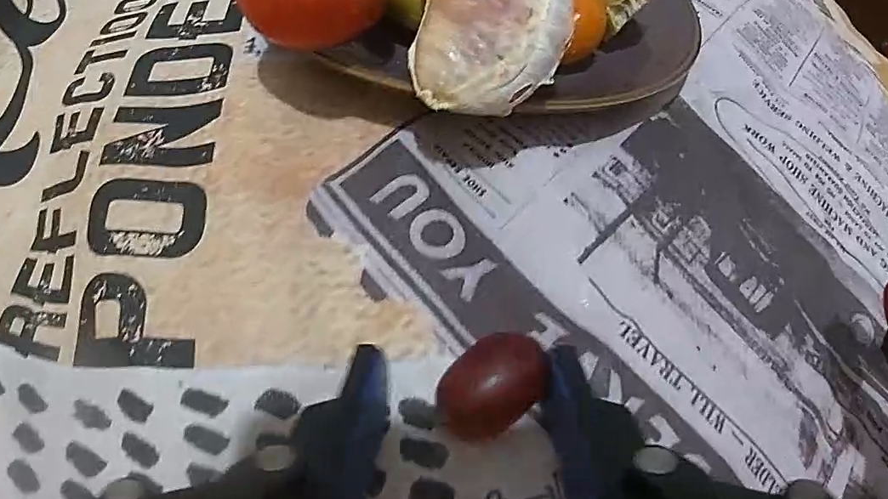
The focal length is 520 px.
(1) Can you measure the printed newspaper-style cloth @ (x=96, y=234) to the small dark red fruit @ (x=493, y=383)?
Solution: ~12.4 cm
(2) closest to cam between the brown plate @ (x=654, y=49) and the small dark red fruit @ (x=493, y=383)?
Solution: the small dark red fruit
